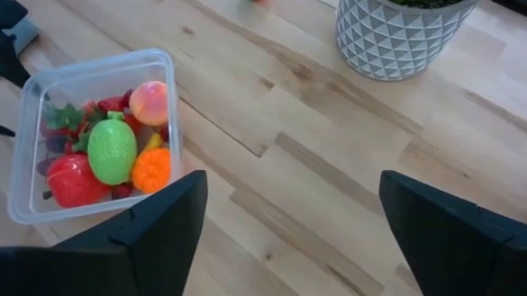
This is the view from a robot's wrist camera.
A mislabeled point sits on the potted plant at (404, 9) although it was supposed to mark the green fruit at (112, 146). Is the mistake an offset to the left or right?
Right.
In Hebrew reading order, which of the potted plant at (404, 9) or the green fruit at (112, 146) would be read first?
The potted plant.
